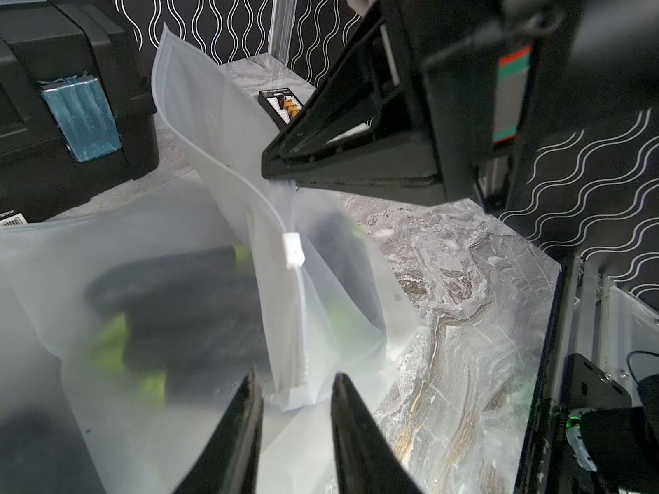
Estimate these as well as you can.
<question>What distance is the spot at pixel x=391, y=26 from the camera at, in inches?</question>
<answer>3.2 inches</answer>
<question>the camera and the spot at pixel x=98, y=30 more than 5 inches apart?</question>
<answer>yep</answer>
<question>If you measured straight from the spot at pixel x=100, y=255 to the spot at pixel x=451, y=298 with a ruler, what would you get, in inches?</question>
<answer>16.7 inches</answer>
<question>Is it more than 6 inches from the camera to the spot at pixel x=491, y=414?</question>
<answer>yep</answer>
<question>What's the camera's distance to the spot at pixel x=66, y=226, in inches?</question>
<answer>10.3 inches</answer>
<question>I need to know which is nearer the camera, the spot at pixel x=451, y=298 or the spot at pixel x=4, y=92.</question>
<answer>the spot at pixel x=4, y=92</answer>
